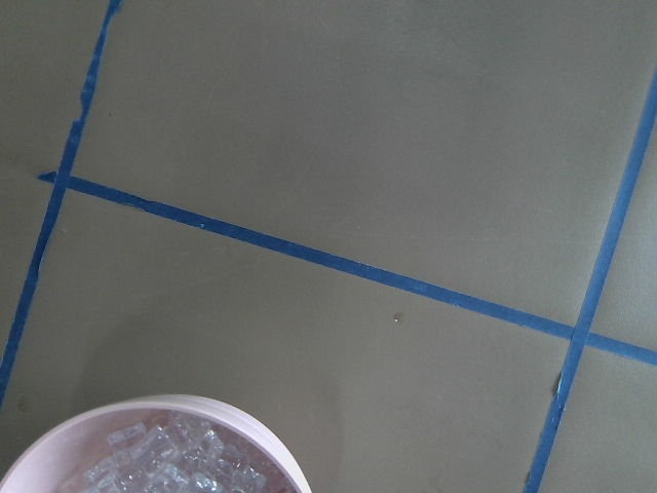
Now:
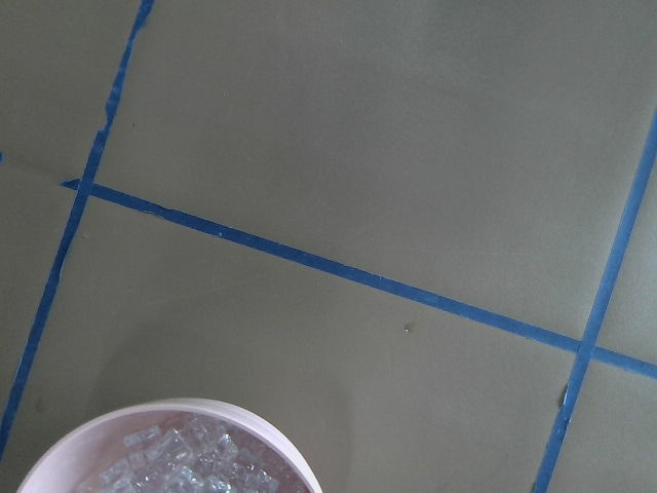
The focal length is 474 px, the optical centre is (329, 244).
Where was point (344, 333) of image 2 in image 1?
[332, 324]
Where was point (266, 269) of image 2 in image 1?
[250, 260]
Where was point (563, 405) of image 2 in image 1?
[557, 393]
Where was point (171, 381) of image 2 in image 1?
[156, 377]
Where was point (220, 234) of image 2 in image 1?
[202, 226]
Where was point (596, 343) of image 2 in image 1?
[591, 329]
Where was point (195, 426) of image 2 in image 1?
[179, 423]
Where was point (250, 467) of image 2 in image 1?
[236, 464]
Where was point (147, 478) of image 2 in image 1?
[131, 476]
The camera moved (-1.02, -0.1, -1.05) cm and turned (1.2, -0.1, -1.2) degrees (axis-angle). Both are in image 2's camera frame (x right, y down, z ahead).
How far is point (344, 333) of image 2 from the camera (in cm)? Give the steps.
Same point in image 1: (332, 324)
Lens distortion: small
Without the rotation = (332, 324) rotated by (-1.2, 0.1, 1.2) degrees = (331, 334)
Parallax in x = 331 − 344 = -13 px
Pixels from centre = 331 − 329 = 2 px
Depth = (focal length × move right − pixels from centre × move ahead) ÷ parallax = (474 × (-1.02) − 2 × (-1.05)) ÷ (-13) = (-483.48 − (-2.1)) ÷ (-13) = -481.38 ÷ (-13) = 37.0 cm
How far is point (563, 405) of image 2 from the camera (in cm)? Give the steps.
Same point in image 1: (557, 393)
Lens distortion: small
Without the rotation = (557, 393) rotated by (-1.2, 0.1, 1.2) degrees = (556, 409)
Parallax in x = 556 − 563 = -7 px, too small to triangulate
Estimated depth ≈ 35.4 cm
